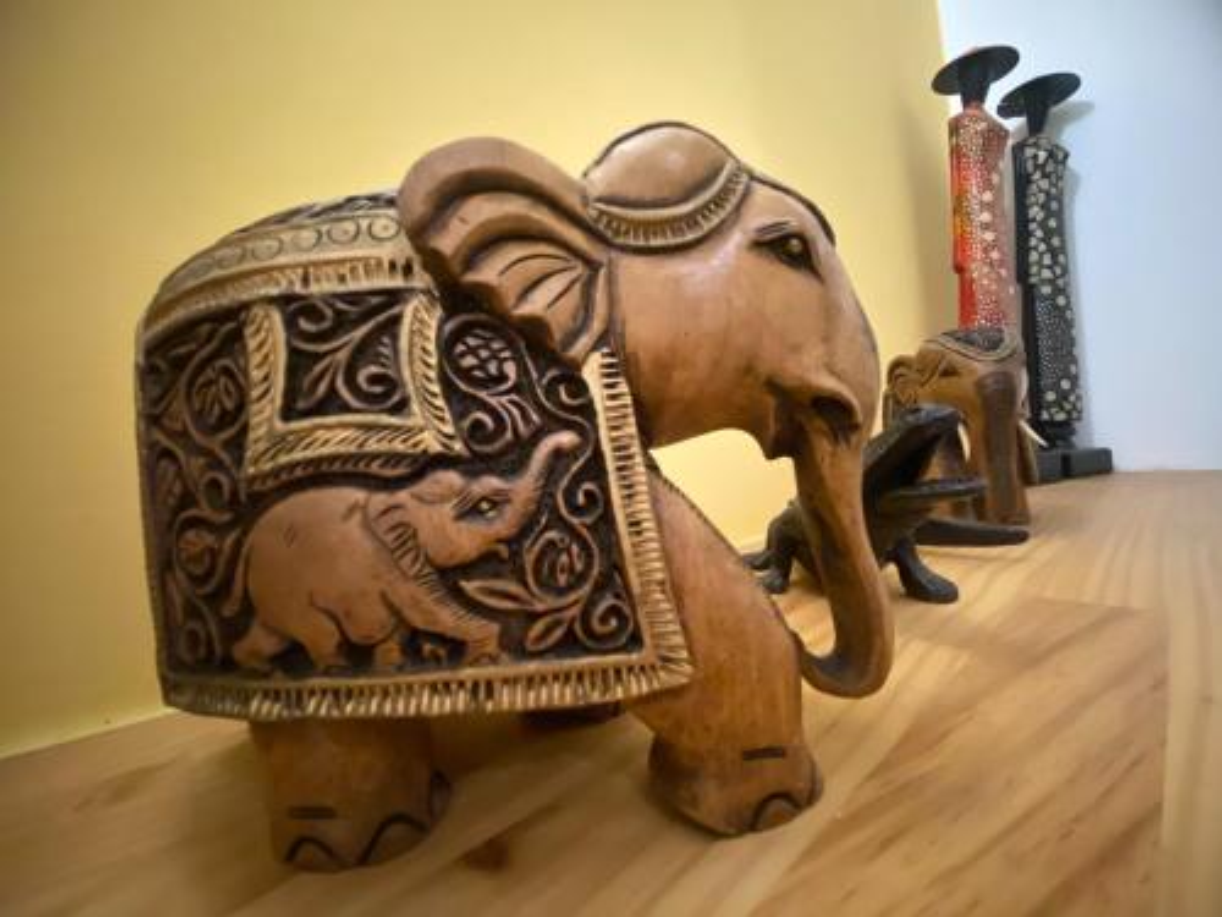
Query: Say the depth of point (692, 700). Answer in cm. Roughly is fine. Answer in a sentence.
Result: Measured from the camera, point (692, 700) is 18 cm away.
Query: distance from camera to the small wooden elephant statue near (504, 475) in cm? Roughly is fine. Answer in a sentence.
Result: The range from the camera to the small wooden elephant statue near (504, 475) is 17 cm.
Query: How far off is point (477, 297) from whoever took this picture in cm? Roughly is fine. Answer in a sentence.
Result: The z-distance from the camera to point (477, 297) is 17 cm.
Query: So how far away from us is point (565, 676) in this picture in cm? Roughly is fine. Answer in a sentence.
Result: Along the camera's viewing axis, point (565, 676) is 17 cm out.
Query: I need the actual distance from point (565, 676) to the small wooden elephant statue near (504, 475), not the on-screen one. Answer in cm. Roughly is fine. Answer in a sentence.
Result: The real-world distance between point (565, 676) and the small wooden elephant statue near (504, 475) is approximately 5 cm.
Query: Give the 3D distance separating point (692, 700) and point (477, 297). Answer in cm. Roughly is fine. Answer in a sentence.
Result: The direct distance between point (692, 700) and point (477, 297) works out to 11 cm.
Query: What's the z-distance of point (416, 375) from the camera in cm? Roughly is fine. Answer in a sentence.
Result: Point (416, 375) lies at roughly 17 cm from the camera.
